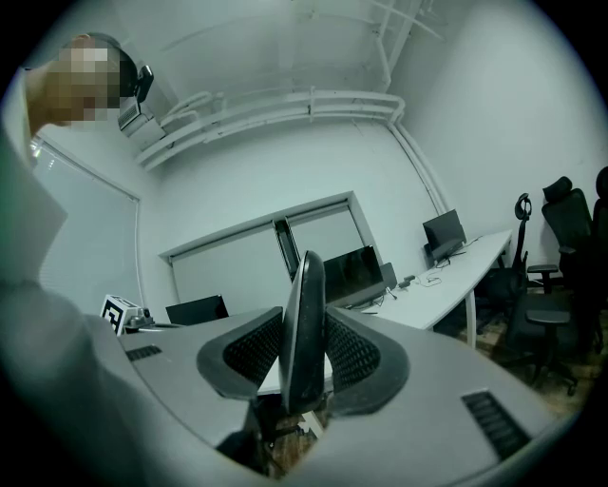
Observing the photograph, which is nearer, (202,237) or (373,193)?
(202,237)

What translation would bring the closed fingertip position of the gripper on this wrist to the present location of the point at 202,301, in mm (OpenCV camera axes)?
(-745, 406, 795)

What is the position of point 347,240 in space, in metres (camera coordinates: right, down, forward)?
(0.457, 0.003, 1.454)

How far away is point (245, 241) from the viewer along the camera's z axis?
1365 mm

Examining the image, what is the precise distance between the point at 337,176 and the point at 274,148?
778 mm

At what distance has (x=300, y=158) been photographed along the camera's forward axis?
1425 mm

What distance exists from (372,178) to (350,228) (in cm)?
61.8

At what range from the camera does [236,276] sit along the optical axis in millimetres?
1292

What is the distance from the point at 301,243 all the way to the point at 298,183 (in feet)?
1.951

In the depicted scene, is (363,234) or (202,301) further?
(363,234)

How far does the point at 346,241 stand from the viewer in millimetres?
1451

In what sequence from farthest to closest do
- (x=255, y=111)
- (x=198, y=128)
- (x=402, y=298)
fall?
(x=255, y=111), (x=198, y=128), (x=402, y=298)

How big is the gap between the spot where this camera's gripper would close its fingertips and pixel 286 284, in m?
1.264

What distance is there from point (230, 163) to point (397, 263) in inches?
80.43

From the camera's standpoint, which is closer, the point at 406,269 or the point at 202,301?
the point at 202,301

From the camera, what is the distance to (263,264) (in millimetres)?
1328

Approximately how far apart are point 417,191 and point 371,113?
1245mm

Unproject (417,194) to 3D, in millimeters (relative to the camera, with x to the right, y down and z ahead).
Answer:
(1379, -547, 1424)

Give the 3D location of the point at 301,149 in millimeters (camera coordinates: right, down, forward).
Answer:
(-18, -1005, 1451)

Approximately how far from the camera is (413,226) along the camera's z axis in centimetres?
133.0

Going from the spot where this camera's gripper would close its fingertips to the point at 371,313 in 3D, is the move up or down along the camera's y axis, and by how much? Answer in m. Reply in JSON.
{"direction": "down", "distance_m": 0.459}

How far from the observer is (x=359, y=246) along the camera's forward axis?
1.445 m

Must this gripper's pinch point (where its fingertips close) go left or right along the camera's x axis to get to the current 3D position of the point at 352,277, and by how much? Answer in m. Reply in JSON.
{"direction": "right", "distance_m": 0.347}

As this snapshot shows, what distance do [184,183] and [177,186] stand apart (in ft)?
0.381

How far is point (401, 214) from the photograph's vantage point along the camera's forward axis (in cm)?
134.7

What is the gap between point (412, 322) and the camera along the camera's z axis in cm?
58.3

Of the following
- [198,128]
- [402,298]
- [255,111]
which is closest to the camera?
[402,298]
